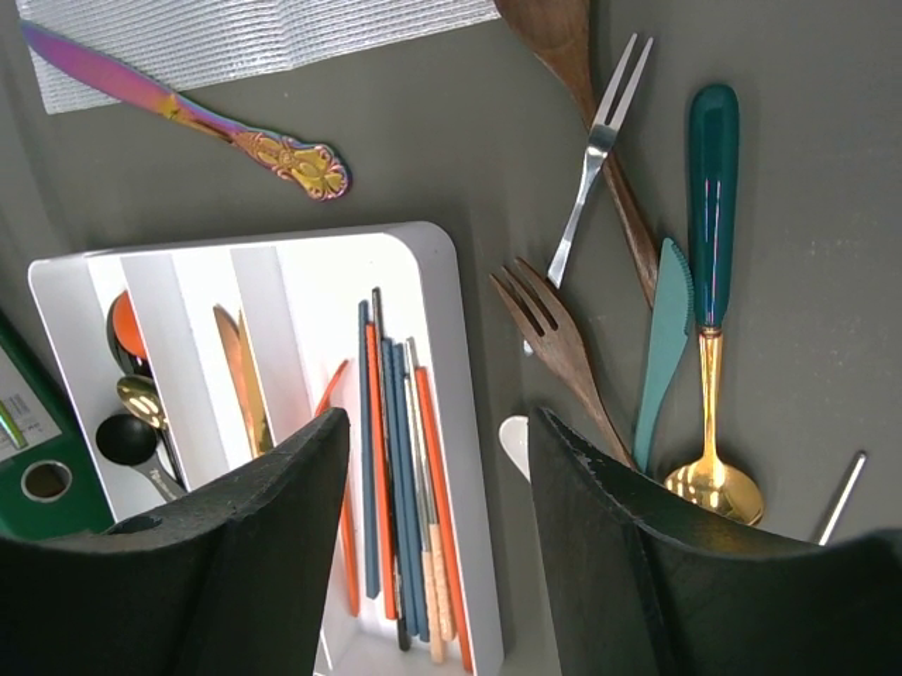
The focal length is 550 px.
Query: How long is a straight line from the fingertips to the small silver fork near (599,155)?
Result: about 11.8 cm
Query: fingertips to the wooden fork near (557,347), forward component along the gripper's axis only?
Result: about 6.8 cm
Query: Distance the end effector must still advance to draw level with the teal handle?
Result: about 6.9 cm
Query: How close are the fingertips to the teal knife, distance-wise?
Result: about 11.1 cm
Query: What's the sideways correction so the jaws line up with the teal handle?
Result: 9.7 cm to the right
